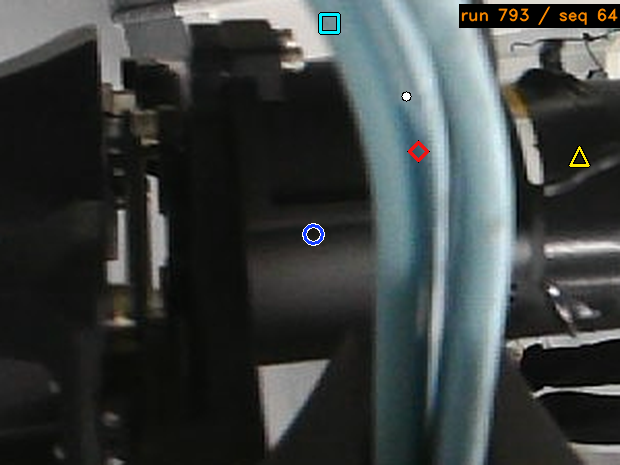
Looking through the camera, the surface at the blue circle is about 8 in away.
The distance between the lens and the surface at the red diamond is 3 in.
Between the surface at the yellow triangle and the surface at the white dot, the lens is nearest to the surface at the white dot.
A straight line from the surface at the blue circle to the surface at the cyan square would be 5 in long.
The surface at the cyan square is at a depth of 3 in.
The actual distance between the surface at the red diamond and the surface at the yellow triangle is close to 6 in.
